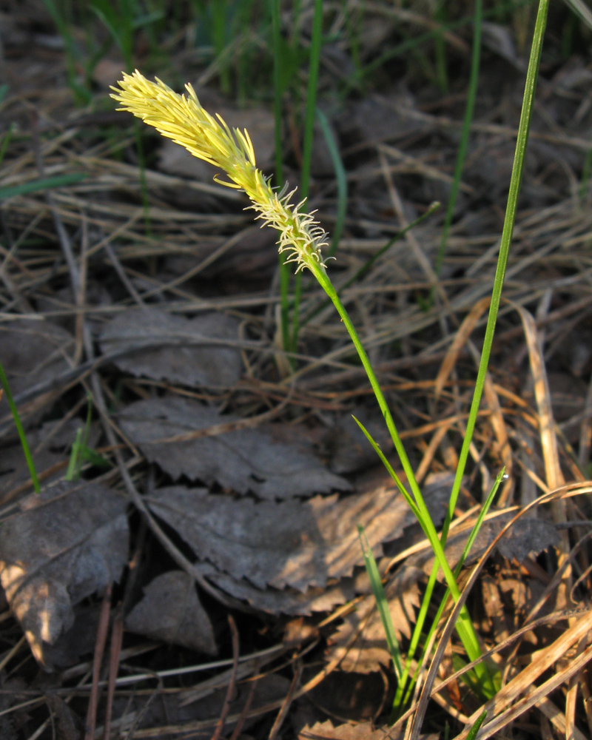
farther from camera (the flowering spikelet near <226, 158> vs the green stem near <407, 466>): the green stem
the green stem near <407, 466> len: 9.0 cm
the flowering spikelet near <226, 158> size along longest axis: 4.4 cm
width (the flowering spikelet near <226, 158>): 0.9 cm
